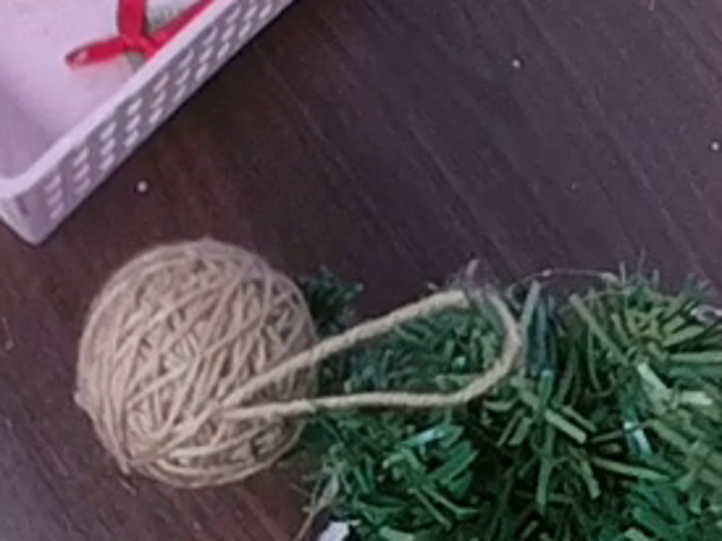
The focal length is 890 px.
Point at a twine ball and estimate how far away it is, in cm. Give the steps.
Pixel: (198, 319)
Edge pixels: (190, 485), (202, 241)
Size in the image = √((202 − 190)² + (485 − 241)²) = 244 px
True size ≈ 5.2 cm
Depth = focal length × true size / size in the image = 890 × 5.2 / 244 = 19.0 cm
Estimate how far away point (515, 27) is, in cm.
45.7
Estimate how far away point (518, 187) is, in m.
0.428
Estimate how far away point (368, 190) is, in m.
0.407
